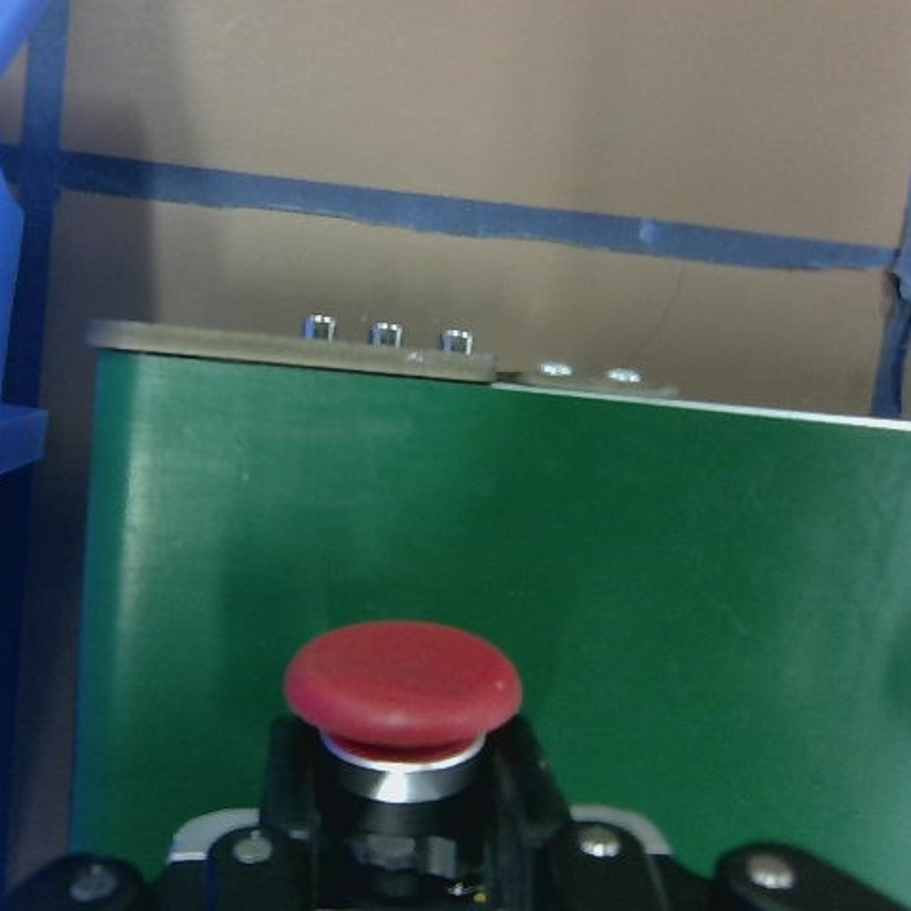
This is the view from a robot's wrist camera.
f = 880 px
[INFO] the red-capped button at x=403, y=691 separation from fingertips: 1.4 inches
